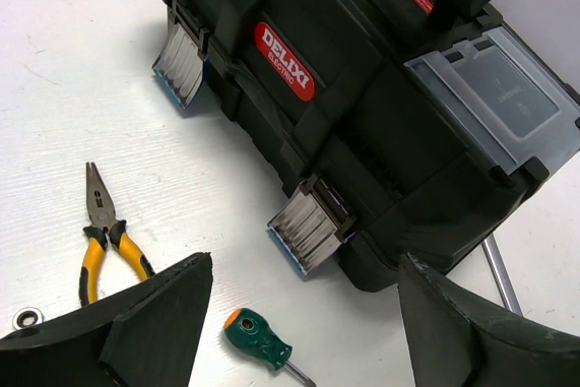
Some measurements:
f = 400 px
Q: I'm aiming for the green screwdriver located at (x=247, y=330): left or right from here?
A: Left
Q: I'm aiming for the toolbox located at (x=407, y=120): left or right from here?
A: Right
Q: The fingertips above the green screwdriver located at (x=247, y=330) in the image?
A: Yes
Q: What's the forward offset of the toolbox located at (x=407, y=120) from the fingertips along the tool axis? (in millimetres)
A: 140 millimetres
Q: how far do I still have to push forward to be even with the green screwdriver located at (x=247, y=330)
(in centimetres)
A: 5.3 centimetres
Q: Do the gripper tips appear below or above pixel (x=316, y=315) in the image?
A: Above
